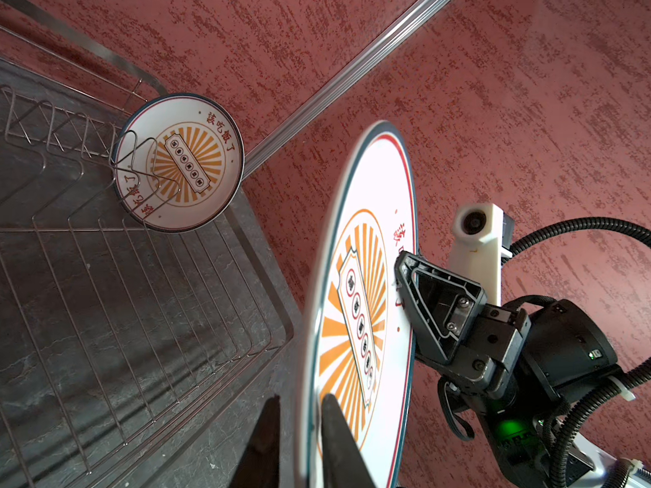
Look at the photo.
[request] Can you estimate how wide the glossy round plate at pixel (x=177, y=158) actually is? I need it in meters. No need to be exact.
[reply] 0.17 m
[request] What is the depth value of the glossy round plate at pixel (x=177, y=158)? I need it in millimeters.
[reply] 386 mm
